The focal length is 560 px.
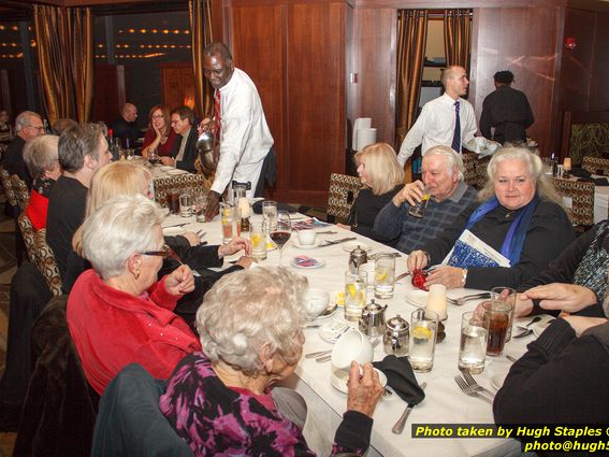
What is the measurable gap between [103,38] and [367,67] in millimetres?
5606

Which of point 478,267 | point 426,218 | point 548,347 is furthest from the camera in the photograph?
point 426,218

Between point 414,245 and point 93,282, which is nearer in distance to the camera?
point 93,282

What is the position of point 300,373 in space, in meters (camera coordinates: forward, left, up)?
(1.73, 0.01, -0.45)

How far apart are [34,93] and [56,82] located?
2.46 metres

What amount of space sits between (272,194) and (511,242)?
5.22 m

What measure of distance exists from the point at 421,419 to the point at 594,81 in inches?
343

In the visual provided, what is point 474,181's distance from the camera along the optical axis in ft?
20.2

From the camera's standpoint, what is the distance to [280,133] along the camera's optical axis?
7577 mm

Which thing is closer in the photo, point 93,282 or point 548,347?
point 548,347

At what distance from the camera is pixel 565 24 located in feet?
25.2

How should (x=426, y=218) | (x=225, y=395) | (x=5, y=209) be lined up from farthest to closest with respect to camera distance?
(x=5, y=209) → (x=426, y=218) → (x=225, y=395)

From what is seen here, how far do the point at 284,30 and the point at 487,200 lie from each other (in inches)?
202

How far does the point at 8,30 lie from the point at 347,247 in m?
10.4

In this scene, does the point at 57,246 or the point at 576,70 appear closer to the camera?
the point at 57,246

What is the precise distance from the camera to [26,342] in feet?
7.21

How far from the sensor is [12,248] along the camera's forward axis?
235 inches

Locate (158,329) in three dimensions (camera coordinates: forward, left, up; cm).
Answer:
(173, 45, -31)

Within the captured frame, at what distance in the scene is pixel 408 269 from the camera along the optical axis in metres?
2.55

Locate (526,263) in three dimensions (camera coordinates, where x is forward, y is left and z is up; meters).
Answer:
(2.49, -1.00, -0.16)

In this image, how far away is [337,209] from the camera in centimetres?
437

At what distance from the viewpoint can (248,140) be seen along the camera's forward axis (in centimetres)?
458

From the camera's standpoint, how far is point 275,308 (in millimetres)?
1340
